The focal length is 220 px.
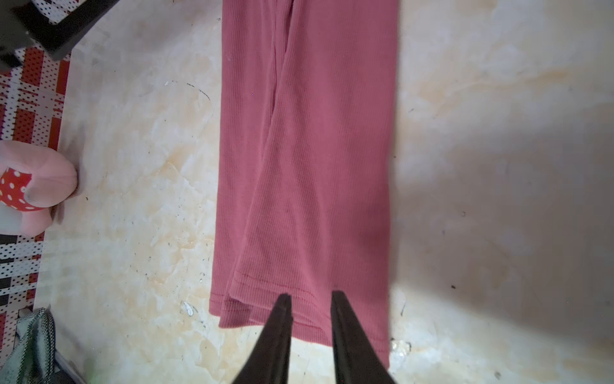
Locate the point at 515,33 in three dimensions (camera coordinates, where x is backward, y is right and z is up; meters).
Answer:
(-0.126, 0.121, 0.085)

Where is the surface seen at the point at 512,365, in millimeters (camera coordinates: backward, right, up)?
(-115, 109, -88)

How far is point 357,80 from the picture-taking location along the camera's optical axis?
15.4 cm

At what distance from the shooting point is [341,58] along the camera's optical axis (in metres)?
0.158

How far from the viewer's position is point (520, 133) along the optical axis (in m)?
0.121

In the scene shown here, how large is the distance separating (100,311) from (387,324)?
0.381 m

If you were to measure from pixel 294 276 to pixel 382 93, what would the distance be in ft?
0.452

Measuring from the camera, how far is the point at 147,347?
0.813ft

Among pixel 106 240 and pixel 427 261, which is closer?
pixel 427 261

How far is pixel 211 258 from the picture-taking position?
21.4 cm

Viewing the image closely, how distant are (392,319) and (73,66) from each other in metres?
0.648

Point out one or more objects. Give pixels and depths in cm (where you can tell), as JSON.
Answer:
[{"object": "pink plush", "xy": [33, 180]}, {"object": "hem", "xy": [269, 292], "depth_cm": 16.3}]

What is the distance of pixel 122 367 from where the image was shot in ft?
0.872

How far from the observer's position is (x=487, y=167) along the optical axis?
126 mm

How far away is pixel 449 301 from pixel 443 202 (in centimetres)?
5.5

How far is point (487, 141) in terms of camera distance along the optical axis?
127mm

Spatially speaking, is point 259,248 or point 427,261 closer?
point 427,261

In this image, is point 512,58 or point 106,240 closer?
point 512,58
